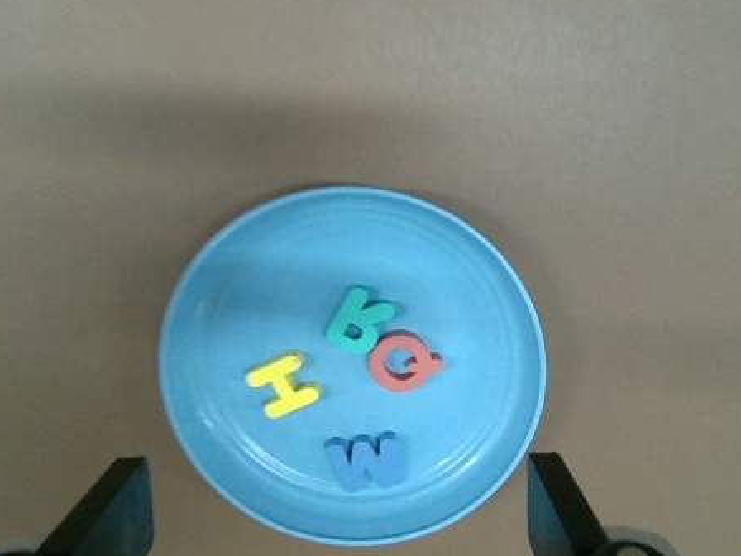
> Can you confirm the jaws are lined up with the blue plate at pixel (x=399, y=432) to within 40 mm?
no
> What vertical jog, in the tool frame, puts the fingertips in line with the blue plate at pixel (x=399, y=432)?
74 mm down
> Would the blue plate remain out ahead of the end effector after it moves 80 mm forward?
yes
